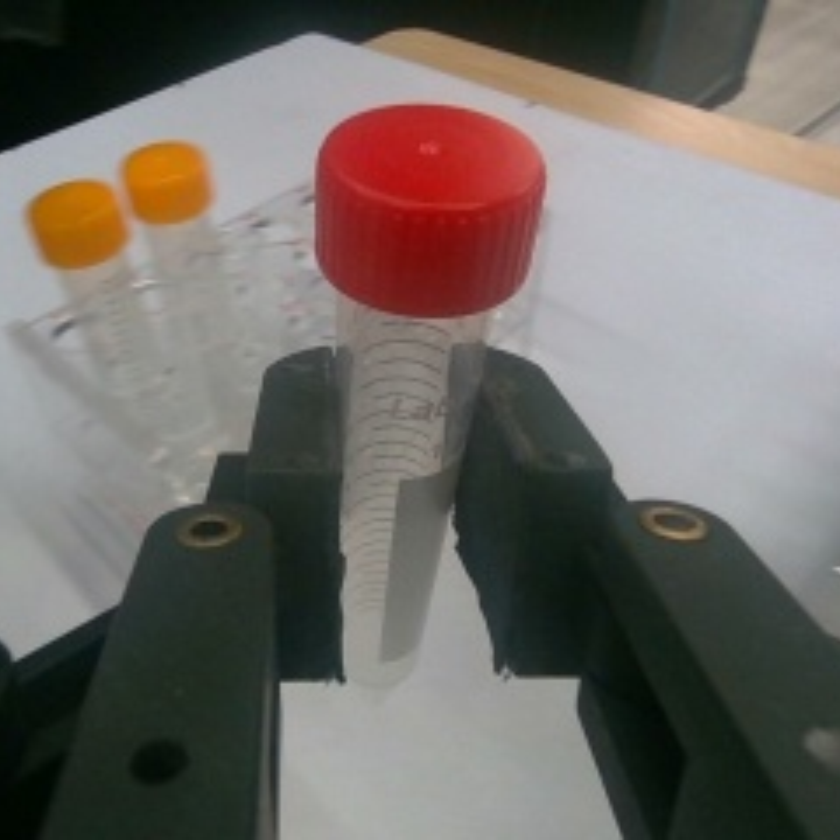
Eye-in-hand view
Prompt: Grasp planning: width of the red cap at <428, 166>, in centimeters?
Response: Approximately 2 centimeters.

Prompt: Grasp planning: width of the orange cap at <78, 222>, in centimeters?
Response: Approximately 2 centimeters.

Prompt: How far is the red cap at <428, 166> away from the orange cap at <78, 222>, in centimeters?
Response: Roughly 12 centimeters.

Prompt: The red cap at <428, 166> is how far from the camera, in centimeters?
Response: Looks like 6 centimeters.

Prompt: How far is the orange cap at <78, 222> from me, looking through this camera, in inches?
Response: Looks like 6 inches.

